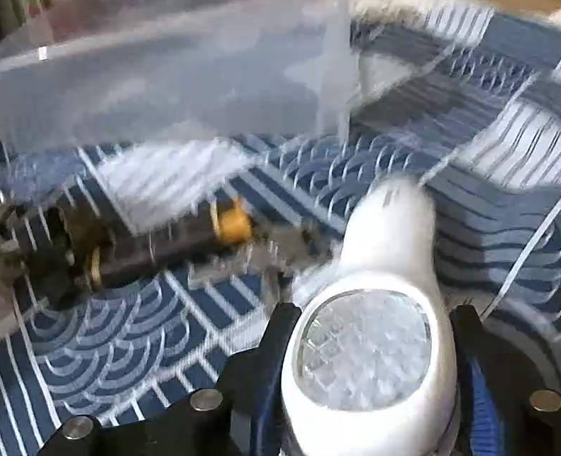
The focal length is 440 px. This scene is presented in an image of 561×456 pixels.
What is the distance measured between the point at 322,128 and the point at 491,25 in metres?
0.204

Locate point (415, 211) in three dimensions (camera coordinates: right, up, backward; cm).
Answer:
(4.9, 0.6, -15.4)

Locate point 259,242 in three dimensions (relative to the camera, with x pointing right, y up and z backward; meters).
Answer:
(-0.009, -0.006, -0.185)

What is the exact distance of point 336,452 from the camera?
8.0cm

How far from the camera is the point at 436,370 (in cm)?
8.5

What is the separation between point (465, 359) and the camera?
8.8 cm

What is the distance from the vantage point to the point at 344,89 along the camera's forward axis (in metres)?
0.214

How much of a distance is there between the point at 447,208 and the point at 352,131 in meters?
0.078

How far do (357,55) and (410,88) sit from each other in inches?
2.50

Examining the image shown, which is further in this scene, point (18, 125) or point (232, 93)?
point (18, 125)

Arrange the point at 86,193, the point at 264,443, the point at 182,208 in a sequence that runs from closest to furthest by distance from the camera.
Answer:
the point at 264,443 < the point at 182,208 < the point at 86,193

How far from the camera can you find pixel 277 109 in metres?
0.231

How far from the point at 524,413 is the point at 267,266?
12.6 cm

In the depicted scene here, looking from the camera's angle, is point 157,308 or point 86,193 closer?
point 157,308

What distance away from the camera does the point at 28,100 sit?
24.0cm

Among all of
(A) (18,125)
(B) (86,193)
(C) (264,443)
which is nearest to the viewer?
(C) (264,443)

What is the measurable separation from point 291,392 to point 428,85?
0.244m

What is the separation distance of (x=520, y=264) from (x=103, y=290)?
0.584 feet

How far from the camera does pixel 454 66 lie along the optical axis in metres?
0.284

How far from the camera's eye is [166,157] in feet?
0.806

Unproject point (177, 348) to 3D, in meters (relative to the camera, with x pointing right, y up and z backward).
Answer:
(-0.041, -0.046, -0.161)

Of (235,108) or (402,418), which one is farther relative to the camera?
(235,108)

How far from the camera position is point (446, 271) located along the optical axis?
0.545 feet
